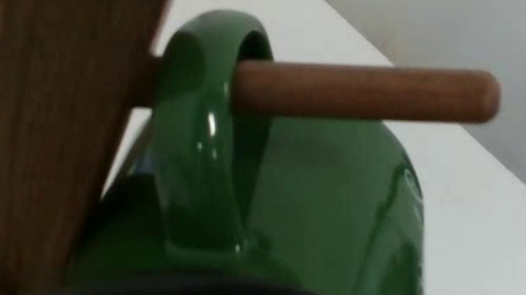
<question>Looking at this picture, how long is the peg located at <364, 92> in centimeters? Format: JSON</question>
<answer>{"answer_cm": 4.8}</answer>
<question>how far away is the peg located at <364, 92> from the camera in this shot
[centimeters] Format: JSON</question>
<answer>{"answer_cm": 14.0}</answer>
